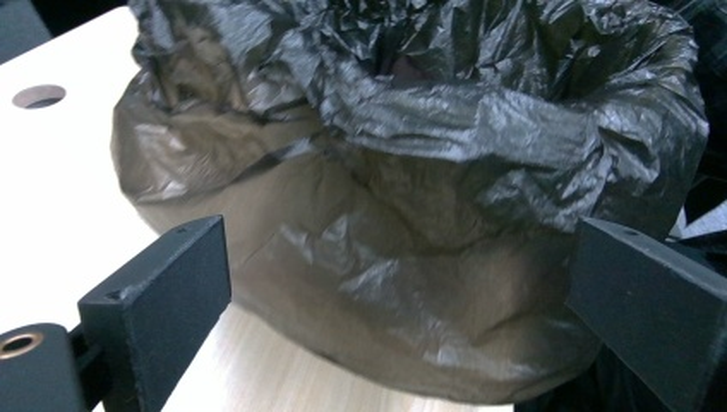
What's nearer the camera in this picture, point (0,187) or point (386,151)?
That would be point (386,151).

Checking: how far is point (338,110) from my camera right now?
Close to 13.4 cm.

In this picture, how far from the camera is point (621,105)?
The camera is 13.8 cm from point (621,105).

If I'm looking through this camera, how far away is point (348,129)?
12.7 cm or so.

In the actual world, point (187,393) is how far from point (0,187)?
The distance is about 26.3 cm.

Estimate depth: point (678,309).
Roughly 6.5 cm from the viewpoint.

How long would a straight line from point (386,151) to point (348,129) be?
roughly 1.8 cm

